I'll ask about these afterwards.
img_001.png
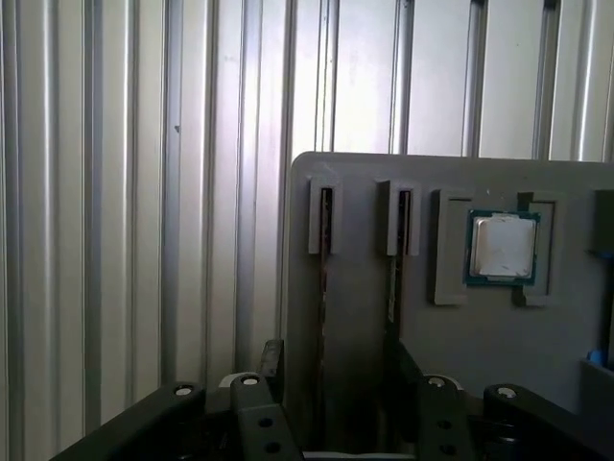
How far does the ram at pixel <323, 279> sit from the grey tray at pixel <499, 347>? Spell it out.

Four inches.

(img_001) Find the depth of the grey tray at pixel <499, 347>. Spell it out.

Eight inches.

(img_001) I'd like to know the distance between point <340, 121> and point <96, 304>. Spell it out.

Six inches.

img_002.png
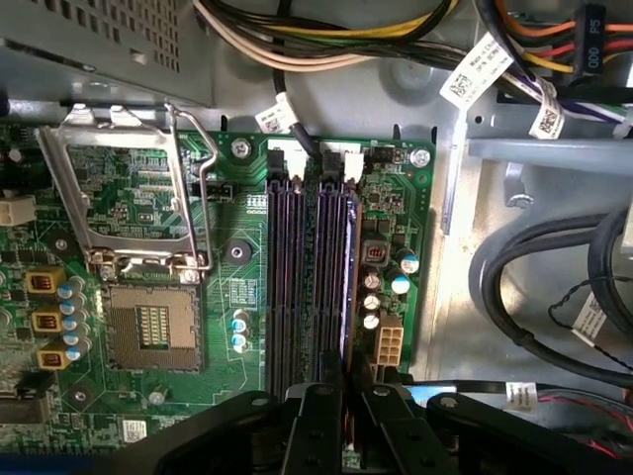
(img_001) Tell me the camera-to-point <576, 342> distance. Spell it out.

Eight inches.

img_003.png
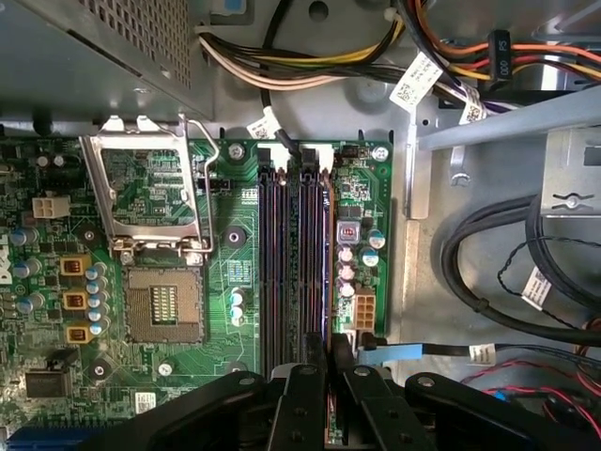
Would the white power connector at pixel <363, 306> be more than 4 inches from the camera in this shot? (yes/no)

Yes.

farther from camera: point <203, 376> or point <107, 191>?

Point <203, 376>.

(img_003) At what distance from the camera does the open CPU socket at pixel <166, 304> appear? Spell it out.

Eight inches.

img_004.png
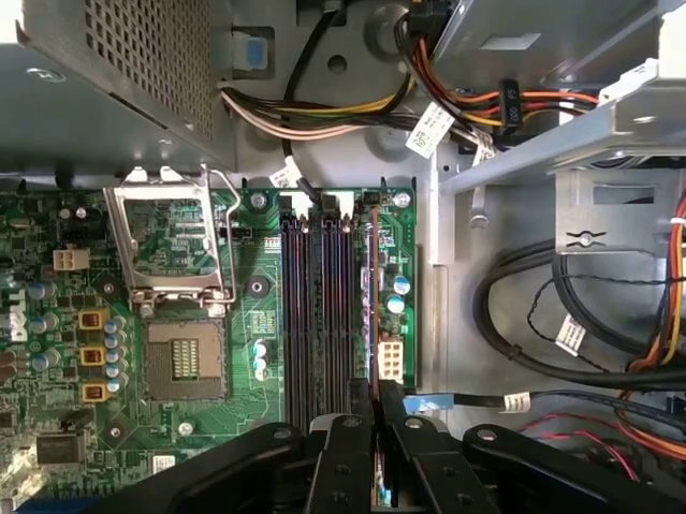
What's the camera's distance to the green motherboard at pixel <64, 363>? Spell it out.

Nine inches.

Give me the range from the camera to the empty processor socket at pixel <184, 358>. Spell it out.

Eight inches.

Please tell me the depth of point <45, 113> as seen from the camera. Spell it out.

Four inches.

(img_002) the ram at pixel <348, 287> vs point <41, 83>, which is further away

The ram at pixel <348, 287>.

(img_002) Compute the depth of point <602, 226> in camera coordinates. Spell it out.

Six inches.

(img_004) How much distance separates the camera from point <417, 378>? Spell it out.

Nine inches.

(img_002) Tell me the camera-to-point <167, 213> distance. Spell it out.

Six inches.

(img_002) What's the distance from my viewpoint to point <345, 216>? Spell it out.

Six inches.

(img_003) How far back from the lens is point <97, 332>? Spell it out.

Eight inches.

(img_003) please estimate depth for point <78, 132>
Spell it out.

Eight inches.

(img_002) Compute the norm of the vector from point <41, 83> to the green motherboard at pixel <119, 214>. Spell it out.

Three inches.

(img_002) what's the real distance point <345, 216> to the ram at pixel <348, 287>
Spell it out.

One inch.

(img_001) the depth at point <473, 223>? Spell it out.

Seven inches.

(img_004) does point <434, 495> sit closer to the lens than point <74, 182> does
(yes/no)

Yes.

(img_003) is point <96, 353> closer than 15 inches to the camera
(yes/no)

Yes.

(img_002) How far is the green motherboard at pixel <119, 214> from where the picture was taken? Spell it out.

Six inches.

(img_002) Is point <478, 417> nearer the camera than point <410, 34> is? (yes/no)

Yes.

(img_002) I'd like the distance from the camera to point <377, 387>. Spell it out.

Five inches.

